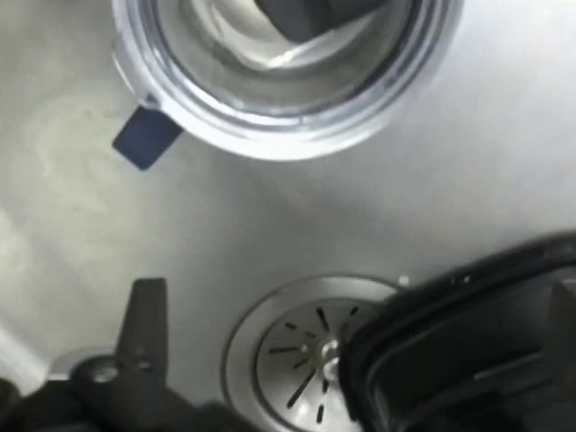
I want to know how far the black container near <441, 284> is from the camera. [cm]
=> approx. 32.6 centimeters
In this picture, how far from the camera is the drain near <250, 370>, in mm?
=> approx. 350 millimeters
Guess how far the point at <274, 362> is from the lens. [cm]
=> approx. 34.9 centimeters
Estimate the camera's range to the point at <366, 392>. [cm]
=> approx. 33.4 centimeters
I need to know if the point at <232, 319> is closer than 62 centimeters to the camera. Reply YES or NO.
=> YES
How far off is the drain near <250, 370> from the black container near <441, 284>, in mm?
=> approx. 103 millimeters
